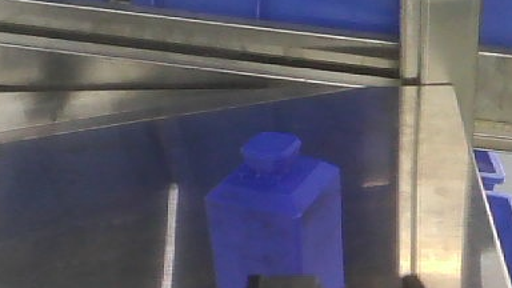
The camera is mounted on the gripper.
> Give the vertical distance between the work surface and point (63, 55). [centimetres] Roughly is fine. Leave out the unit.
3
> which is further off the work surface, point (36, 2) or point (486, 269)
point (36, 2)
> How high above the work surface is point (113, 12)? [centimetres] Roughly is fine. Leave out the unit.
6
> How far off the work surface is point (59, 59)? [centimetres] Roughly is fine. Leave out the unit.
3
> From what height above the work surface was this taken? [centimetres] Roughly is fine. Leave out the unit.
21
